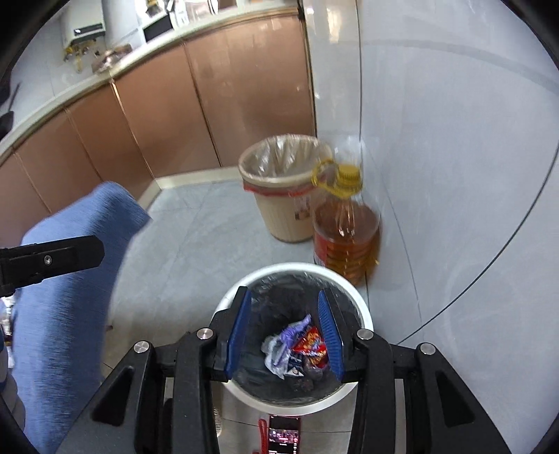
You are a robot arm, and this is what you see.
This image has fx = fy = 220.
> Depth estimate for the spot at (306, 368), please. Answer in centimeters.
39
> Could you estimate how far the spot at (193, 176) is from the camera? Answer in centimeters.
103
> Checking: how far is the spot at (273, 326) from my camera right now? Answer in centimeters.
44
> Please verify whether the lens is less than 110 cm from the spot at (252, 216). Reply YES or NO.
YES
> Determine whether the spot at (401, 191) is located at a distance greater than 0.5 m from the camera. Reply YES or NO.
NO
